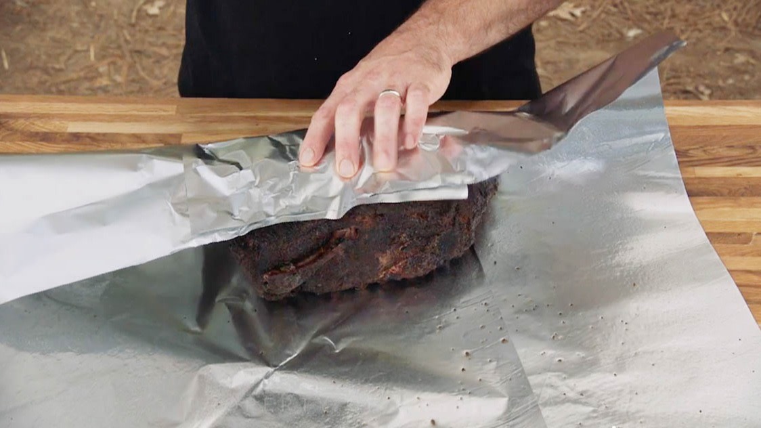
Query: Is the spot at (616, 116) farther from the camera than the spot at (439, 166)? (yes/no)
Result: Yes
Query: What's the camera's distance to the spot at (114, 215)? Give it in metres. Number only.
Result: 1.11
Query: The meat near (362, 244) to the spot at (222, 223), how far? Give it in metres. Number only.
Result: 0.15
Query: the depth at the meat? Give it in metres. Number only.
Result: 1.18
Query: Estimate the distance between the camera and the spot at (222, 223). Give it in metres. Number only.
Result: 1.11
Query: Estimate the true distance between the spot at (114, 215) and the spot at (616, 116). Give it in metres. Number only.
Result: 0.56
